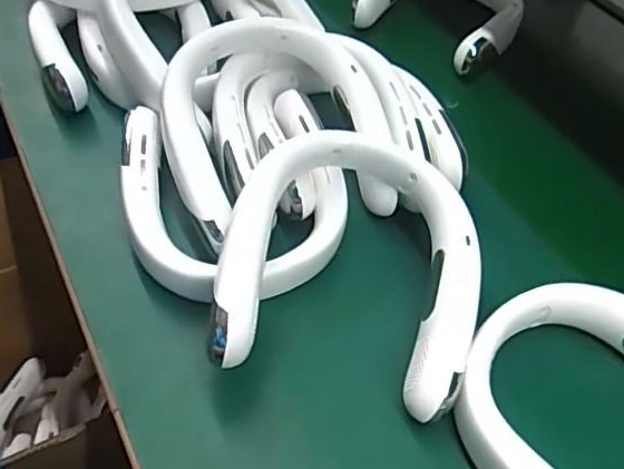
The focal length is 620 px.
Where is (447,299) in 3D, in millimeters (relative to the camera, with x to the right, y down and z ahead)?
(100, 48, 456)

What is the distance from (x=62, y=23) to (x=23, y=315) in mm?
518

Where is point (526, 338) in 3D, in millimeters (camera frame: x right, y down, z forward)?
(172, 83, 495)

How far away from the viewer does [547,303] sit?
0.48m

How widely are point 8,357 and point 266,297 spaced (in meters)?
0.73

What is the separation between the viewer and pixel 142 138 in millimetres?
532

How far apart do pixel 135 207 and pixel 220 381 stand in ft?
0.50

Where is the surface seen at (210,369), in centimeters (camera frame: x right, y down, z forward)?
(-7.5, 9.9, 46.4)

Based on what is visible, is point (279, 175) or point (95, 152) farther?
point (95, 152)

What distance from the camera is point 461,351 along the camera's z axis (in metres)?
0.44

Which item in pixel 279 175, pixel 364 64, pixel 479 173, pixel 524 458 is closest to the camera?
pixel 524 458

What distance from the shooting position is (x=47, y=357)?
1.09 meters

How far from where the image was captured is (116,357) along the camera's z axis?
0.47m

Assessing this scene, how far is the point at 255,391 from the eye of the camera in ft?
1.52

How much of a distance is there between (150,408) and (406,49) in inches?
21.95

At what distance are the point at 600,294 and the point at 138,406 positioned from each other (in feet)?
1.16

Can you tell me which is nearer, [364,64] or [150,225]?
[150,225]

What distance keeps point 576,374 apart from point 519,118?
1.116ft

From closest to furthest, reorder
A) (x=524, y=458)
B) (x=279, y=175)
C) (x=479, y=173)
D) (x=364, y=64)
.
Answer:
(x=524, y=458)
(x=279, y=175)
(x=364, y=64)
(x=479, y=173)

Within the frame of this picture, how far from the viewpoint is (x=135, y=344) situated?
1.547 feet

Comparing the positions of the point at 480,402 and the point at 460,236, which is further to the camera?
the point at 460,236

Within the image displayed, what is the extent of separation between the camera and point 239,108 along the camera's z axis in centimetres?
55.7

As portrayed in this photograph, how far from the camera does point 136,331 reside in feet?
1.57
